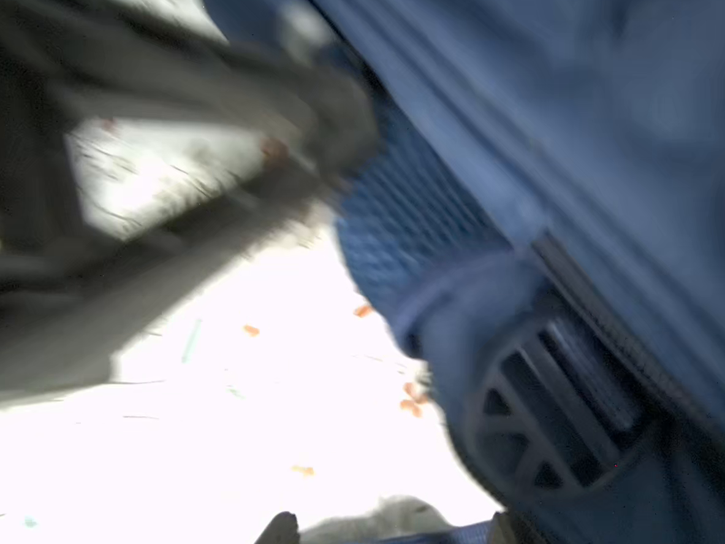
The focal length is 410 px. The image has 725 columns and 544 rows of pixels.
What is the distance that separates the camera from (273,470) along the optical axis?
172 millimetres

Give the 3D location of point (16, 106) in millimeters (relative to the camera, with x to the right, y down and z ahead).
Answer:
(-51, -23, 68)

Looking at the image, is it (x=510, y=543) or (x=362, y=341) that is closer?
(x=510, y=543)

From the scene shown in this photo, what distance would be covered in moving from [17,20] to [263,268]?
0.13 m

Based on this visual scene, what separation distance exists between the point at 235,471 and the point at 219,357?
49mm

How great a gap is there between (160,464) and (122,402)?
4.1 cm

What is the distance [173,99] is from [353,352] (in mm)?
105

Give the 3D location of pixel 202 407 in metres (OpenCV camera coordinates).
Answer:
(-0.074, 0.060, 0.197)

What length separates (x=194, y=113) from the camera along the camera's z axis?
0.09 m

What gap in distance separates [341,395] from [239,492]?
0.06m

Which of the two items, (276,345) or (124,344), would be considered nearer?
(124,344)

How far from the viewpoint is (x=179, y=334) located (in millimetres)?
212

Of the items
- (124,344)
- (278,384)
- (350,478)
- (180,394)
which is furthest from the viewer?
(180,394)

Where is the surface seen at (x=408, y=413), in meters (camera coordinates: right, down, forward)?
(0.017, 0.049, 0.149)

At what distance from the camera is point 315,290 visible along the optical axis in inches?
7.05

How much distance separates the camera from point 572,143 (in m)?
0.09

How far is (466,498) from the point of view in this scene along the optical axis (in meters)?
0.13

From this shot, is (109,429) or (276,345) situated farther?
(109,429)

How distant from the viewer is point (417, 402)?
0.15m

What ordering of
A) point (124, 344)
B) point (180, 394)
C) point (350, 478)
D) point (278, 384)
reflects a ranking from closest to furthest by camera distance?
point (124, 344)
point (350, 478)
point (278, 384)
point (180, 394)

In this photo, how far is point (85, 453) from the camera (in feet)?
0.75

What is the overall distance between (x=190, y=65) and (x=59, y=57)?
0.02 m

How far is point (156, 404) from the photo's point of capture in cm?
21.1
